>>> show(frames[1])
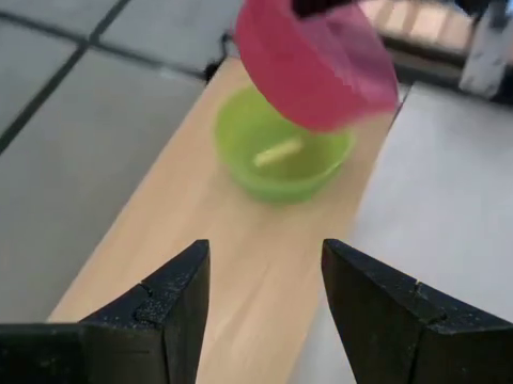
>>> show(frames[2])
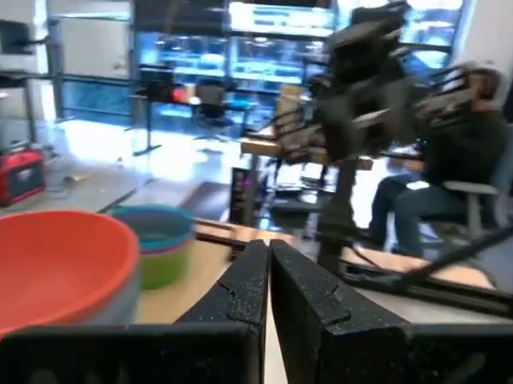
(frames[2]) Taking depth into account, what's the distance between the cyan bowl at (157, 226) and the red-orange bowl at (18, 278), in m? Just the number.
0.210
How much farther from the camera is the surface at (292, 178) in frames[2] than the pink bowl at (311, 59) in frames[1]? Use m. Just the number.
3.416
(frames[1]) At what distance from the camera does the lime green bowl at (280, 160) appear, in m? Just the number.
0.337
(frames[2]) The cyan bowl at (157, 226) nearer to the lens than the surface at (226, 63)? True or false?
True
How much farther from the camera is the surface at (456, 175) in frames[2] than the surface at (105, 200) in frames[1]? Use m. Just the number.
0.853
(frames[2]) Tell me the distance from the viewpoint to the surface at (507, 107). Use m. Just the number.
2.761
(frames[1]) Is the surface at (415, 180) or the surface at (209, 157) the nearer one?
surface at (209, 157)
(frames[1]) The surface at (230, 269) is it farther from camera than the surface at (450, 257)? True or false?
False
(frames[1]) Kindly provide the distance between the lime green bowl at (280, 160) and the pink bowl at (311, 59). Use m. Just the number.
0.137
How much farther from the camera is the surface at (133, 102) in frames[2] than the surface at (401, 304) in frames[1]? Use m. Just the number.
4.416
